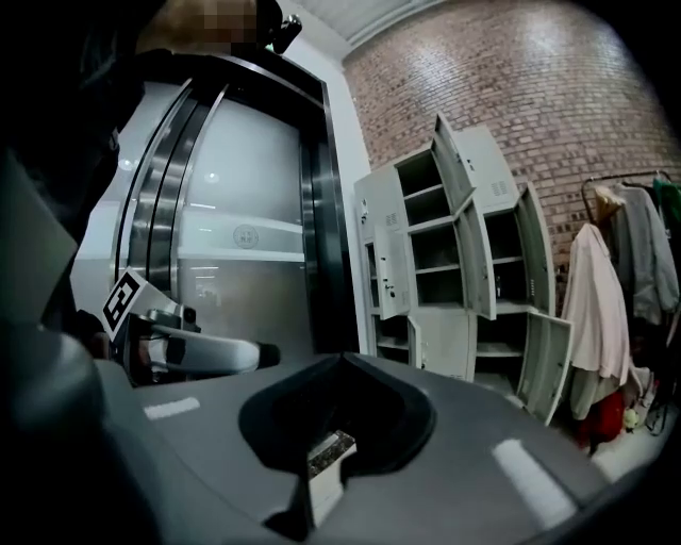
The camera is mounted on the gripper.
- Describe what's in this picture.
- A fisheye view of a room with grey metal lockers, several with their doors open, against a brick wall, with glass door panels on the left and clothes hanging on the right.
- Give me the range from the camera to the lockers @ (457, 266). Report lengths in mm. Roughly is fine.
- 707 millimeters
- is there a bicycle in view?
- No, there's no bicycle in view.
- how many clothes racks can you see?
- There is one clothes rack.
